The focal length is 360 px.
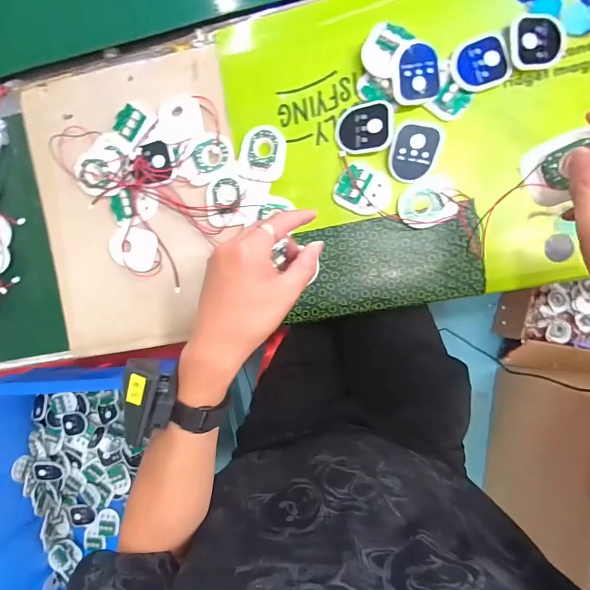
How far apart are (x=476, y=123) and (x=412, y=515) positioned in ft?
1.33

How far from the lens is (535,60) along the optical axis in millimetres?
421

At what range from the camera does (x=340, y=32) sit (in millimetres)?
424

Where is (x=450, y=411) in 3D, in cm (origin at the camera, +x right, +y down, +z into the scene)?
(21.4, 16.9, 53.2)

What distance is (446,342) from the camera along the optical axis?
1.23 meters

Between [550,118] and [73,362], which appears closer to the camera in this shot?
[550,118]

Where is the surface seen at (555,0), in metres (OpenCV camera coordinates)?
(0.258, -0.295, 0.430)

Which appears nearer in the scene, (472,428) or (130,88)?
(130,88)

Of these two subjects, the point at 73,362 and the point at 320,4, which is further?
the point at 73,362

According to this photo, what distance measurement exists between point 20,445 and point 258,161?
0.76 meters

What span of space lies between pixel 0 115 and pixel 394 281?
0.51m

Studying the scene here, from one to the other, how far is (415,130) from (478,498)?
0.43 m

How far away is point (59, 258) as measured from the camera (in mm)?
426

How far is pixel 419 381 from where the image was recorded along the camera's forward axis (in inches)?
21.47

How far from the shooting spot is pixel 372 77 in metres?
0.42

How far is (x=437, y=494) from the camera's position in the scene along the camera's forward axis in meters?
0.41

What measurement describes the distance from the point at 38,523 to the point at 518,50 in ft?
3.64

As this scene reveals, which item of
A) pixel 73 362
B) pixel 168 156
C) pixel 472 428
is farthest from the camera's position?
pixel 472 428

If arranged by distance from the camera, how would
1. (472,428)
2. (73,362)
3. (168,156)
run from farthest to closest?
(472,428) > (73,362) > (168,156)

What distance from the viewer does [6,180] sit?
1.406 ft

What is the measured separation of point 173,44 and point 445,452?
620 mm

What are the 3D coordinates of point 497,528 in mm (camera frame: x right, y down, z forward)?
(220, 261, 411)

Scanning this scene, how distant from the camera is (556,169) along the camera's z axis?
319mm
